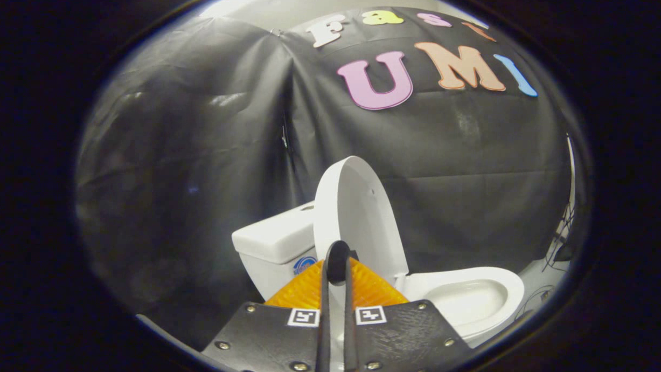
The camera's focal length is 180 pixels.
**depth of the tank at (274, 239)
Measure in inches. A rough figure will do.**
The estimated depth of the tank at (274, 239) from the camera is 7 in.

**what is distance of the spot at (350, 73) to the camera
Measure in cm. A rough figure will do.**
The distance from the camera to the spot at (350, 73) is 67 cm.

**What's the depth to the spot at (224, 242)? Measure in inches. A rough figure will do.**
The distance between the lens and the spot at (224, 242) is 18 in.

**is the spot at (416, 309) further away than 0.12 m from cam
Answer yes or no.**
No.

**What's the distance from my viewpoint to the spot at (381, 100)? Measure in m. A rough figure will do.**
In this image, the depth of the spot at (381, 100) is roughly 0.64 m.

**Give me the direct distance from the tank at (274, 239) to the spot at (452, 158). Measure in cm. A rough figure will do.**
Going straight from the tank at (274, 239) to the spot at (452, 158) covers 66 cm.

